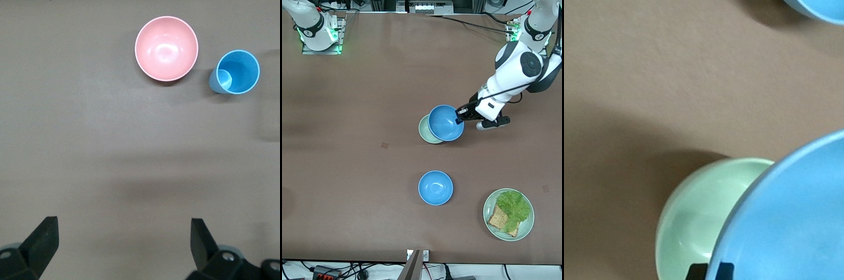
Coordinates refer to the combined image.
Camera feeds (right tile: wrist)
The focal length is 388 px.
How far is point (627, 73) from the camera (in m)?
0.293
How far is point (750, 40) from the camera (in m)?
0.332
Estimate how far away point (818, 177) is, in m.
0.160
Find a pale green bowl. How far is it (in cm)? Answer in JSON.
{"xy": [697, 219], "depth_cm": 31.9}
